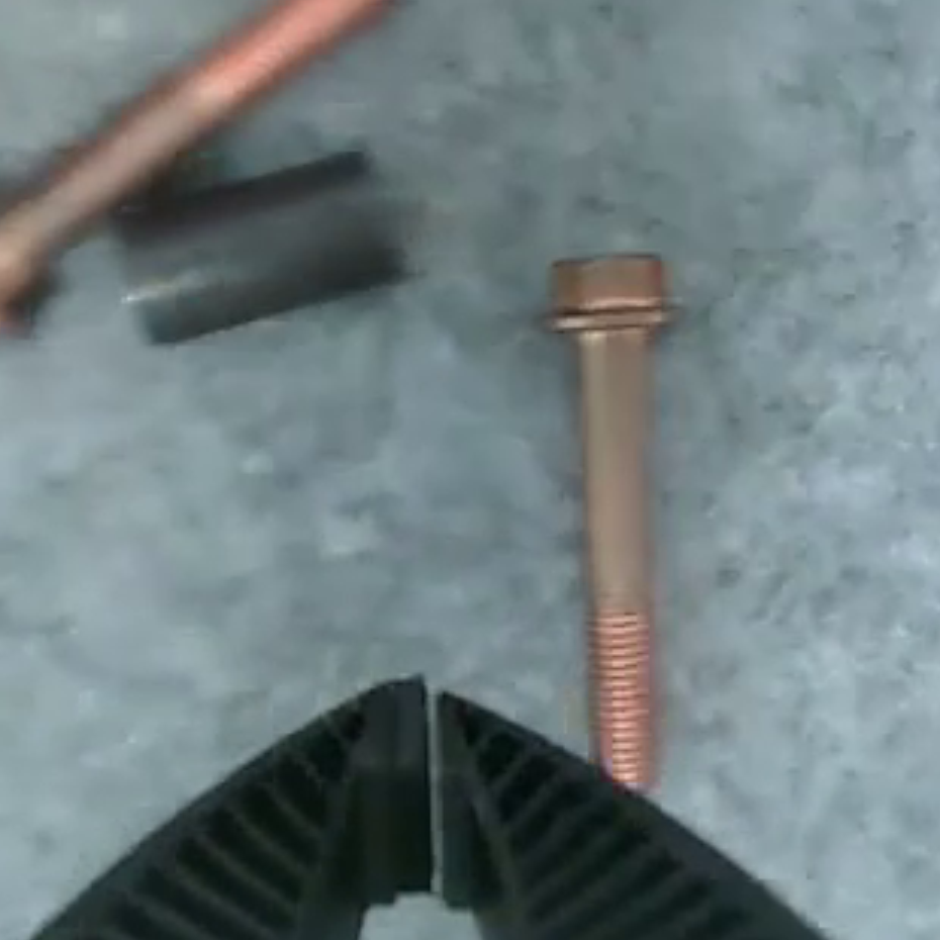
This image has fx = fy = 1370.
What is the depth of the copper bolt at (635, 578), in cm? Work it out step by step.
Physical span ≈ 7.5 cm
Edge pixels: (606, 259), (654, 784)
Apparent span = sqrt((654 - 606)^2 + (784 - 259)^2) = 527 px
Depth = focal length * physical span / apparent span = 1370 * 7.5 / 527 = 19.5 cm
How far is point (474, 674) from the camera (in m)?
0.196
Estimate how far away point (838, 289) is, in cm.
19.6
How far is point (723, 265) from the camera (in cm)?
19.4
